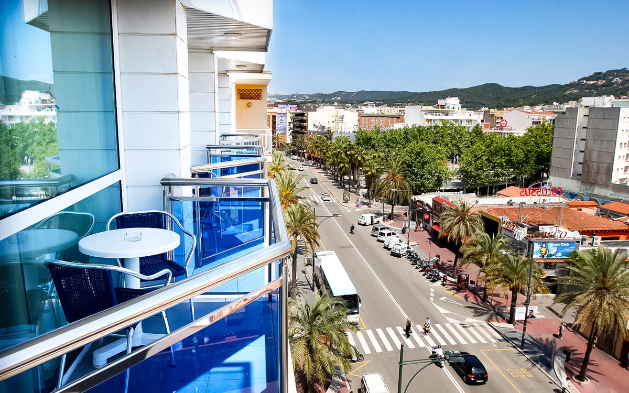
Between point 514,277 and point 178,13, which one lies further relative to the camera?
point 514,277

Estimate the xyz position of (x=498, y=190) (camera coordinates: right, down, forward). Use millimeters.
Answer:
(27216, -893, 66438)

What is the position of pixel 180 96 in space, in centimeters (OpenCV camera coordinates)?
(-186, -139, 623)

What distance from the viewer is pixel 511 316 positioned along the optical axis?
80.0ft

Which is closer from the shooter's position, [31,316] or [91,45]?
[31,316]

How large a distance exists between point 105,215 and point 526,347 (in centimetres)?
2215

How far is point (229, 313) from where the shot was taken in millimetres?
2098

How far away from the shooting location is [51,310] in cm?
335

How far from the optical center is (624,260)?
19.2 m

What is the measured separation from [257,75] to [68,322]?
23.0 meters

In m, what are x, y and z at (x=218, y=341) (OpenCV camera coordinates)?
(-0.65, 0.99, 3.06)

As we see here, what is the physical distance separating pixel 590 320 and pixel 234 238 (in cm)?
1841

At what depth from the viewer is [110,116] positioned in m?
5.75

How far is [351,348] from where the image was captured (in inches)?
648

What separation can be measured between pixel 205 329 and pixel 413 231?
4075 cm

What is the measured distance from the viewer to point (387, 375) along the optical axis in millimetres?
19156

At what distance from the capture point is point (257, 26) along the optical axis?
25.5 feet

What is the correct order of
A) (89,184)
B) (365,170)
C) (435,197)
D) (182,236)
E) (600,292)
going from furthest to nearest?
(365,170)
(435,197)
(600,292)
(182,236)
(89,184)

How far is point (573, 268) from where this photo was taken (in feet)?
64.1

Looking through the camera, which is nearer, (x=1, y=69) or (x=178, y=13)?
(x=1, y=69)

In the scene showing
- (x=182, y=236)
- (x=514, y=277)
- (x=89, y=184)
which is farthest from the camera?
(x=514, y=277)

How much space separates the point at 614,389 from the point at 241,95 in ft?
89.8

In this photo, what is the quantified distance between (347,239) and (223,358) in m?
35.8
